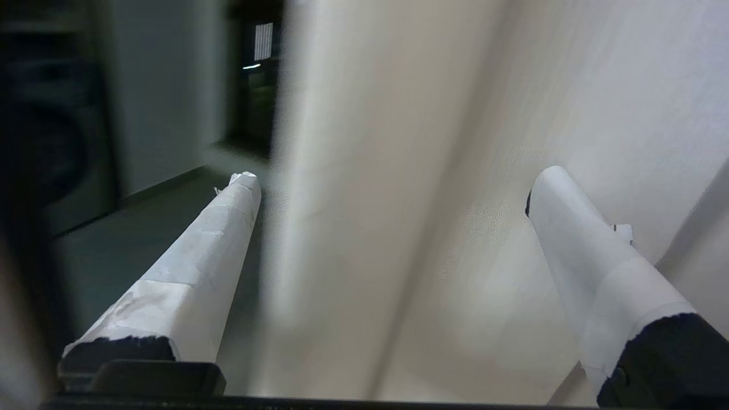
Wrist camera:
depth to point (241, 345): 150 centimeters.
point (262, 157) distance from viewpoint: 242 centimeters.
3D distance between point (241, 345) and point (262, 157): 130 centimeters.
